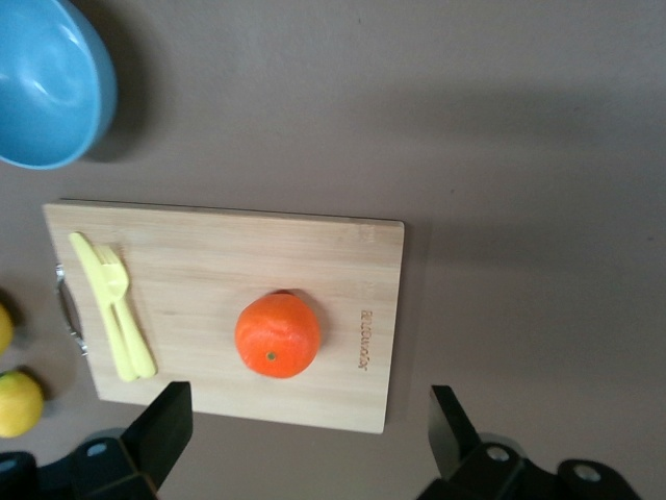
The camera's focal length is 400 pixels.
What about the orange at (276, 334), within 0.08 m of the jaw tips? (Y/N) N
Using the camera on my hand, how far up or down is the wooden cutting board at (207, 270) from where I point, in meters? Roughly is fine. About 0.03 m up.
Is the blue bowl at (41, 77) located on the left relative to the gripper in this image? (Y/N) Y
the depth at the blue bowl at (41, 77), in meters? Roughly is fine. It's about 0.32 m away.
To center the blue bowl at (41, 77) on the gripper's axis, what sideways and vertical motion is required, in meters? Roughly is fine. The gripper should go 0.23 m left and 0.19 m up.
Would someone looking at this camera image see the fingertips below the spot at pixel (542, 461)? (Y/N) N.
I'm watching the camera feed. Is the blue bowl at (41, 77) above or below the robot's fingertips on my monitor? The blue bowl at (41, 77) appears above the robot's fingertips in the 2D image.
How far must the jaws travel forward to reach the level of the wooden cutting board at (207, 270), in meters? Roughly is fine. Approximately 0.22 m.
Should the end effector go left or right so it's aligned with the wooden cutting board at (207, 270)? Left!
